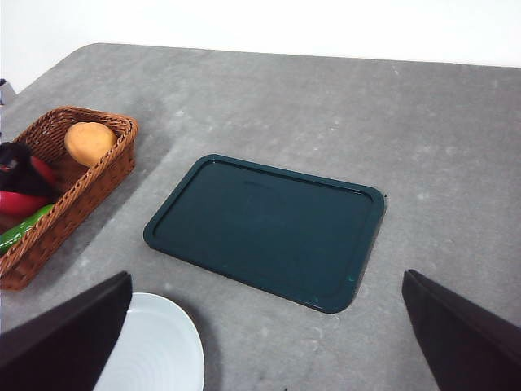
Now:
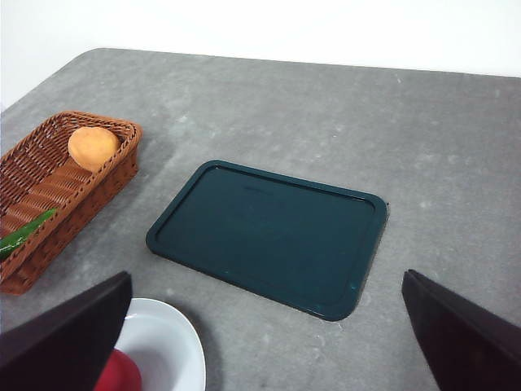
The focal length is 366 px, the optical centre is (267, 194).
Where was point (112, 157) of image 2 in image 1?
[109, 152]
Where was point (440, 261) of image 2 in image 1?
[437, 253]
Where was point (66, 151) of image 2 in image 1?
[63, 147]
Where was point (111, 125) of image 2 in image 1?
[108, 120]
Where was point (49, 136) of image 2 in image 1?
[45, 132]
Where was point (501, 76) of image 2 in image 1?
[499, 66]
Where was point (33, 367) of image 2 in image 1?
on the gripper
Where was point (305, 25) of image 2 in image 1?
[302, 17]
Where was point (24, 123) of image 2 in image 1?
[21, 119]
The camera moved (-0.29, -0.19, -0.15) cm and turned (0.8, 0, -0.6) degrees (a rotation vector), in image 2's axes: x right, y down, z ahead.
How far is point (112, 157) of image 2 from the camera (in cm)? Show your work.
In image 1: (109, 152)
Lens distortion: small
Corrected for the turn = (109, 152) rotated by (-0.8, 0, 0.6) degrees = (110, 156)
Shift in x = 110 − 112 = -2 px, too small to triangulate
Estimated depth ≈ 48.6 cm
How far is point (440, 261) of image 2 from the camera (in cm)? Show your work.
In image 1: (437, 253)
Lens distortion: small
Corrected for the turn = (437, 253) rotated by (-0.8, 0, 0.6) degrees = (437, 260)
Shift in x = 437 − 440 = -3 px, too small to triangulate
Estimated depth ≈ 37.9 cm
